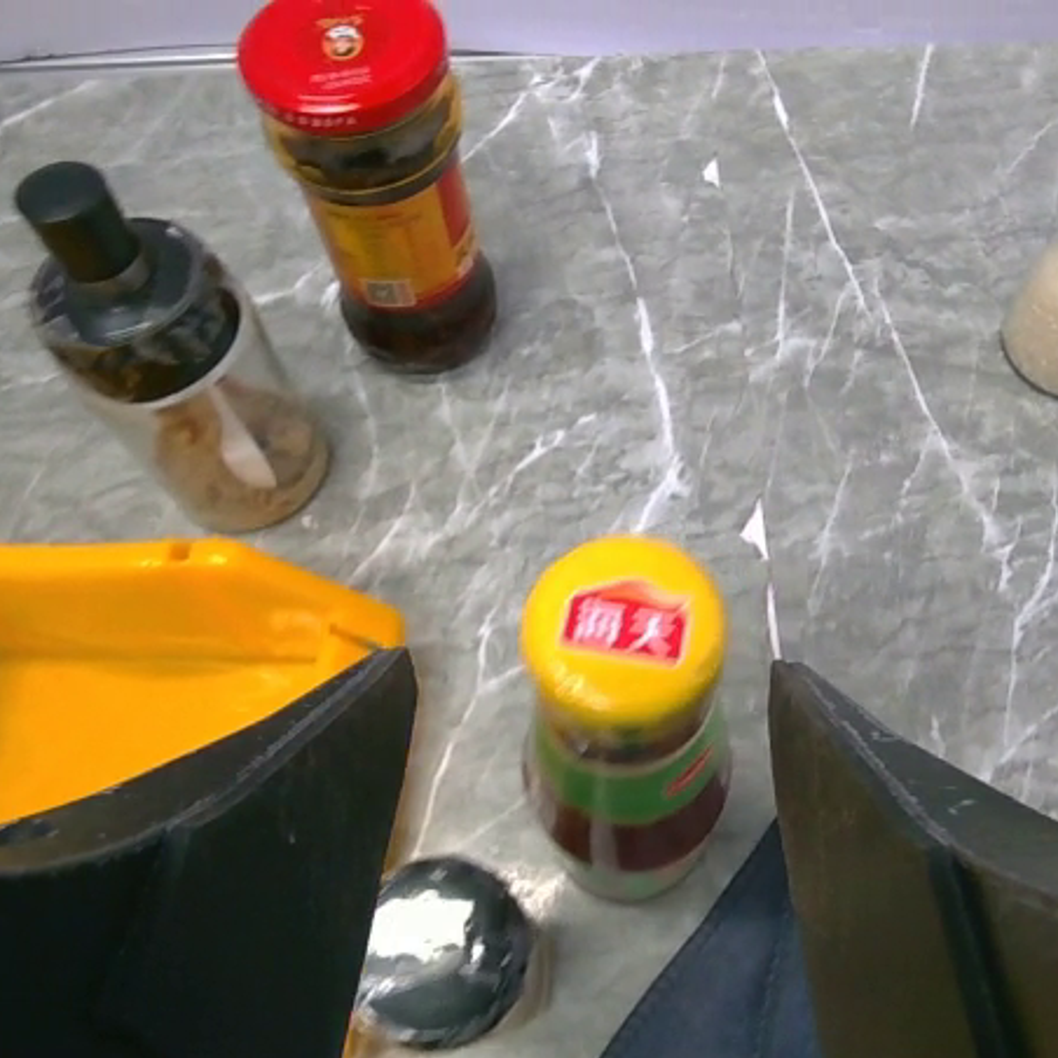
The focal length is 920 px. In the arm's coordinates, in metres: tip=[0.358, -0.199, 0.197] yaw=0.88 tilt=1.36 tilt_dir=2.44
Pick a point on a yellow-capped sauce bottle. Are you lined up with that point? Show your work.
Yellow-capped sauce bottle: pixel (621, 626)
Where the gripper would land, going straight down: (590, 676)
Offset right in the image ~ 0.005 m
Offset up in the image ~ 0.004 m
Image right, in the arm's axes = (cos(yaw), sin(yaw)) = (cos(0.88), sin(0.88)) = (0.637, 0.771)
Image up, in the arm's axes = (-sin(yaw), cos(yaw)) = (-0.771, 0.637)
Move = offset right * image right + offset up * image up = 0.005 * (0.637, 0.771) + 0.004 * (-0.771, 0.637) = (0.000, 0.006) m
Goal = tip + move = (0.358, -0.199) + (0.000, 0.006) = (0.358, -0.193) m
Length of the move = sqrt(0.000**2 + 0.006**2) = 0.006 m
Lined up (within 0.02 m)? 0.006 < 0.02, so yes
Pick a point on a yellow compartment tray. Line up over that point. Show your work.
Yellow compartment tray: pixel (55, 672)
Where the gripper would land, going straight down: (590, 676)
Offset right in the image ~ -0.202 m
Offset up in the image ~ 0.064 m
Image right, in the arm's axes = (cos(yaw), sin(yaw)) = (cos(0.88), sin(0.88)) = (0.637, 0.771)
Image up, in the arm's axes = (-sin(yaw), cos(yaw)) = (-0.771, 0.637)
Move = offset right * image right + offset up * image up = -0.202 * (0.637, 0.771) + 0.064 * (-0.771, 0.637) = (-0.178, -0.115) m
Goal = tip + move = (0.358, -0.199) + (-0.178, -0.115) = (0.180, -0.314) m
Length of the move = sqrt((-0.178)**2 + (-0.115)**2) = 0.212 m
Lined up already (within 0.02 m)? 0.212 >= 0.02, so no
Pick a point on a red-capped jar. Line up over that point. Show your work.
Red-capped jar: pixel (352, 83)
Where the gripper would land, going straight down: (590, 676)
Offset right in the image ~ -0.079 m
Offset up in the image ~ 0.204 m
Image right, in the arm's axes = (cos(yaw), sin(yaw)) = (cos(0.88), sin(0.88)) = (0.637, 0.771)
Image up, in the arm's axes = (-sin(yaw), cos(yaw)) = (-0.771, 0.637)
Move = offset right * image right + offset up * image up = -0.079 * (0.637, 0.771) + 0.204 * (-0.771, 0.637) = (-0.208, 0.069) m
Goal = tip + move = (0.358, -0.199) + (-0.208, 0.069) = (0.150, -0.130) m
Length of the move = sqrt((-0.208)**2 + 0.069**2) = 0.219 m
Lined up already (within 0.02 m)? 0.219 >= 0.02, so no
